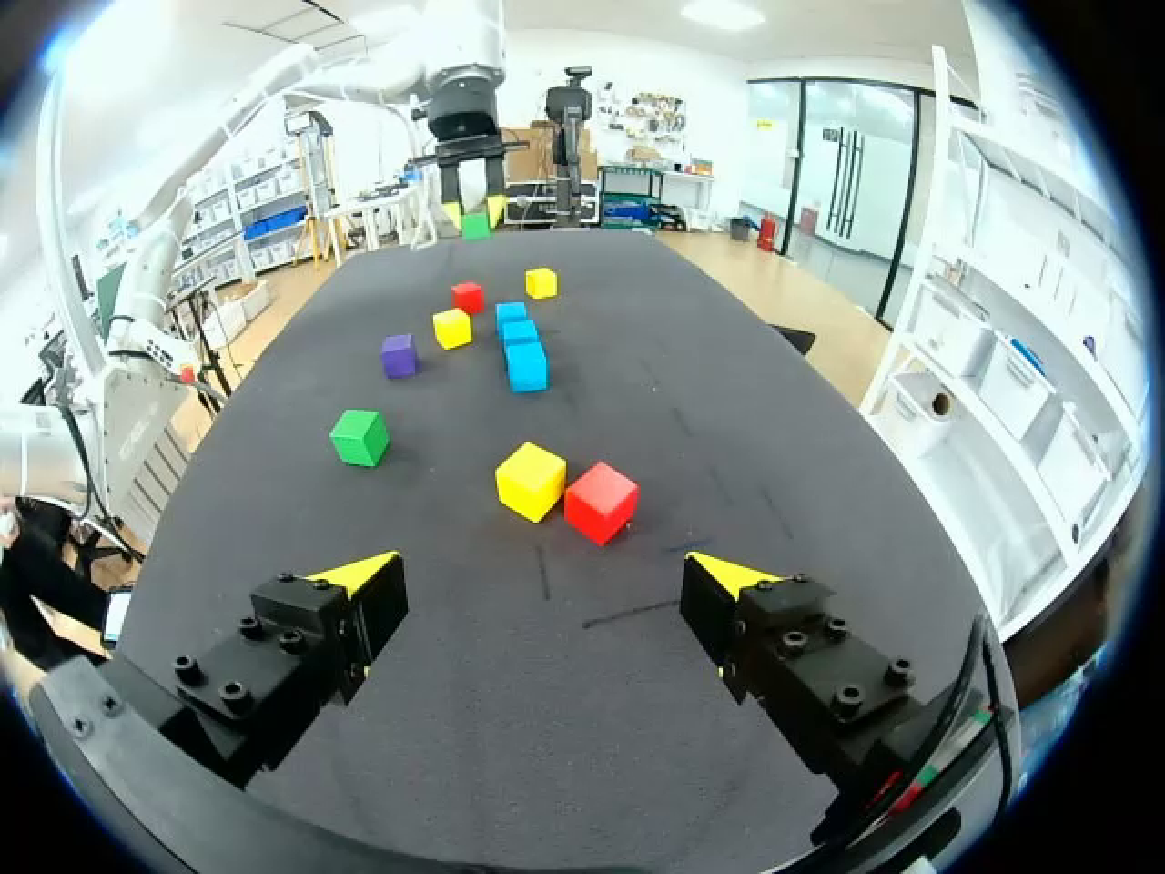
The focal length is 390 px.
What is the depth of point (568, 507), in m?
0.217
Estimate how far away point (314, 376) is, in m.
0.353
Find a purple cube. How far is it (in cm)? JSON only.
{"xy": [397, 354], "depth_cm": 33.0}
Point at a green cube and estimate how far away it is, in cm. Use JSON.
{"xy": [361, 432], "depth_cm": 24.3}
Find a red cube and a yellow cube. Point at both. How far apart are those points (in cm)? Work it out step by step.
Red cube: pixel (601, 499), depth ≈ 20.3 cm
Yellow cube: pixel (532, 477), depth ≈ 21.6 cm
Offset across the image ≈ 3.9 cm
Depth offset = 21.6 - 20.3 = 1.3 cm
Total distance = sqrt(offset across the image^2 + depth offset^2) = sqrt(3.9^2 + 1.3^2) = 4.1 cm
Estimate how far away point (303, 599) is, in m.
0.058
